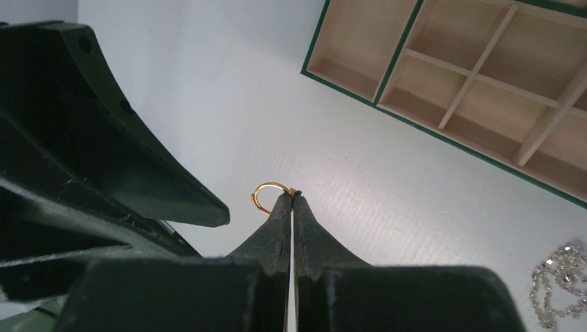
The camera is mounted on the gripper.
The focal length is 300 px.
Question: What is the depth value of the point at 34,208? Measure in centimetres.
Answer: about 11.2cm

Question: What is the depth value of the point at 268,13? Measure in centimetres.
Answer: about 27.4cm

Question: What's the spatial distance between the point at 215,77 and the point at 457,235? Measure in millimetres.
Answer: about 277mm

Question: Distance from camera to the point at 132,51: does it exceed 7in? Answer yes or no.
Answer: yes

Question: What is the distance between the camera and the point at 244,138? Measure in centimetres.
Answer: about 32.2cm

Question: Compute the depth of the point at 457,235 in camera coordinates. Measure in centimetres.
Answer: about 22.5cm

